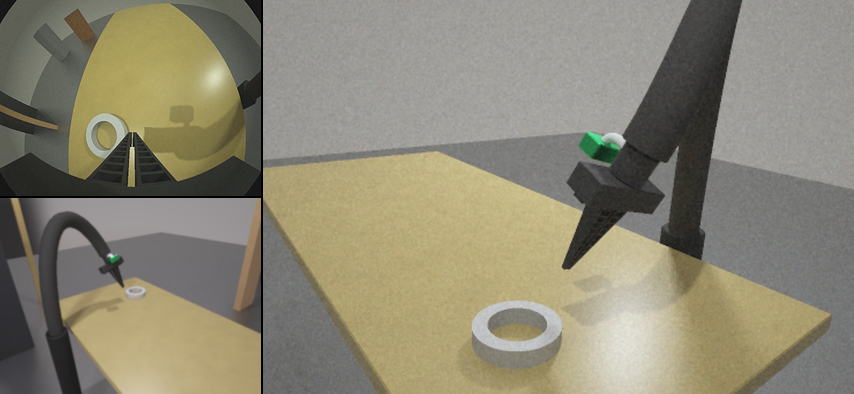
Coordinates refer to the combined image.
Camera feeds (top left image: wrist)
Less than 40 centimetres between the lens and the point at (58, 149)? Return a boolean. false
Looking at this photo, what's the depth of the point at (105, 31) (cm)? 48.5 centimetres
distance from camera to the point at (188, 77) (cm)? 22.6 centimetres
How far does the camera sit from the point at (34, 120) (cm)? 81.0 centimetres
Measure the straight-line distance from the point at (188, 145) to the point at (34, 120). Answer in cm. 167.7 centimetres
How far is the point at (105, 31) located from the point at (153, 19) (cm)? 31.3 centimetres
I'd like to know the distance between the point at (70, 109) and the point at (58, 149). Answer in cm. 77.0 centimetres
